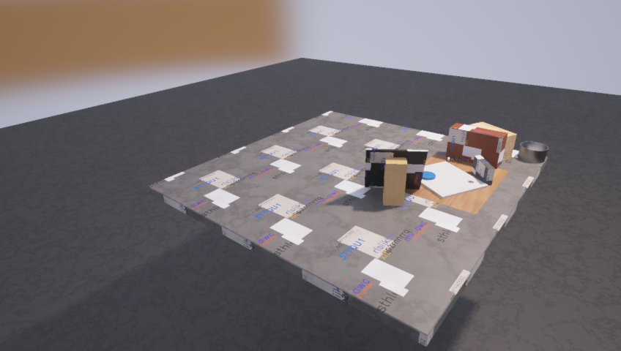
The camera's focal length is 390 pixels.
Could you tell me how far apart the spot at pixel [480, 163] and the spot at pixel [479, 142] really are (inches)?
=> 4
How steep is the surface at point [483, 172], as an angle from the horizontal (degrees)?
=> 89
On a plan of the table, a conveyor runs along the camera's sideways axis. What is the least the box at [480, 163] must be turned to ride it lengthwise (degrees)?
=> 88
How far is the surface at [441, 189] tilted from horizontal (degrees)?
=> 1
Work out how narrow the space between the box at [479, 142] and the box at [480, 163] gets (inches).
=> 2
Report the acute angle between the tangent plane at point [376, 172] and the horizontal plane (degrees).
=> 65
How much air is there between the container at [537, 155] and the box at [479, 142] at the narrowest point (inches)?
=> 3
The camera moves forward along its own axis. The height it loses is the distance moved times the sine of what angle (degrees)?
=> 27
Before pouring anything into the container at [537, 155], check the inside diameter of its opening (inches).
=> 3
